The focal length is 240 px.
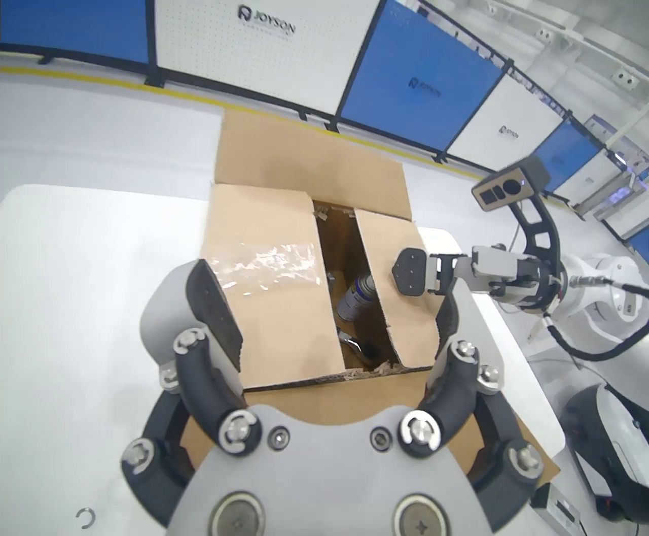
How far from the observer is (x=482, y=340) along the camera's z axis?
0.088 m

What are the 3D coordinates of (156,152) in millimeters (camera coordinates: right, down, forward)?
(-1031, -683, 1373)

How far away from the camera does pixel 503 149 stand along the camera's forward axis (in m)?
3.086

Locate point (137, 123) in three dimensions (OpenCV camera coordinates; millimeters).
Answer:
(-1227, -915, 1449)

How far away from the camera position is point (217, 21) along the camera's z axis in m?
1.534

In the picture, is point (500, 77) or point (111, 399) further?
point (500, 77)

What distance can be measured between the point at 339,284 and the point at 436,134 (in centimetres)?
299.9

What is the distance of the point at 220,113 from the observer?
182.9cm

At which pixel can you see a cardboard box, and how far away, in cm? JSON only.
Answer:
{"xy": [263, 243], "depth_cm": 26.1}

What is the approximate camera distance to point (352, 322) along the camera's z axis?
1.398ft

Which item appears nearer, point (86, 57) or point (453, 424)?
point (453, 424)

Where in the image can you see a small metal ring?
(84, 518)

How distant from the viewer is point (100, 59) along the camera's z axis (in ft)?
4.980

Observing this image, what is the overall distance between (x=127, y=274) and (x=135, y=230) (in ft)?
0.279

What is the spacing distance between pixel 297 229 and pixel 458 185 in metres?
3.108

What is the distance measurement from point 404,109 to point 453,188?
100.5 cm

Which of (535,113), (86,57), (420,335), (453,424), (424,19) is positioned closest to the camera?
(453,424)

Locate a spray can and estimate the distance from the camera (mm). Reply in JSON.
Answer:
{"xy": [357, 297], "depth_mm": 369}

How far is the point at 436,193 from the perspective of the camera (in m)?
2.497

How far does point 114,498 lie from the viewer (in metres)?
0.217
